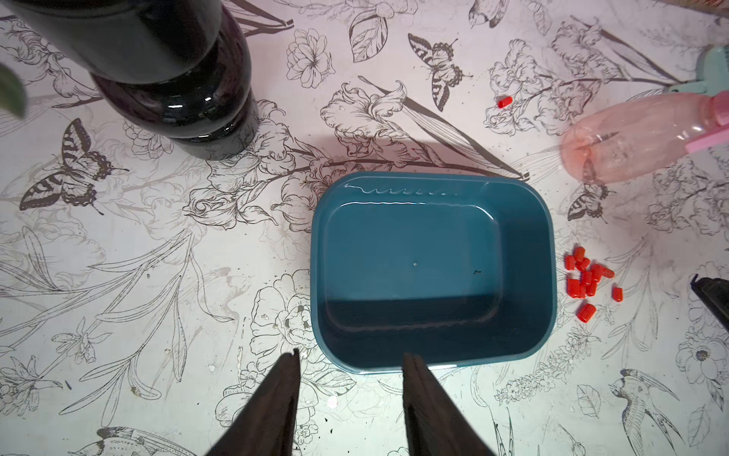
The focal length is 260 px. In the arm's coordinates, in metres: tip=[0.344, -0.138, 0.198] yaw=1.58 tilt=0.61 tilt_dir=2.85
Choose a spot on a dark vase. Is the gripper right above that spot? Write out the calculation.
Dark vase: at (177, 99)
Where the gripper would land: (321, 303)
Gap right in the image ≈ -0.102 m
Gap up in the image ≈ 0.136 m
Image right, in the arm's axes = (cos(yaw), sin(yaw)) = (cos(1.58), sin(1.58)) = (-0.009, 1.000)
Image up, in the arm's axes = (-sin(yaw), cos(yaw)) = (-1.000, -0.009)
Move = gap right · image right + gap up · image up = -0.102 · (-0.009, 1.000) + 0.136 · (-1.000, -0.009) = (-0.135, -0.103) m
New position = tip + move = (0.344, -0.138) + (-0.135, -0.103) = (0.209, -0.241) m
Length of the move = √((-0.135)² + (-0.103)²) = 0.170 m
Lined up (within 0.02 m)? 0.170 ≥ 0.02, so no
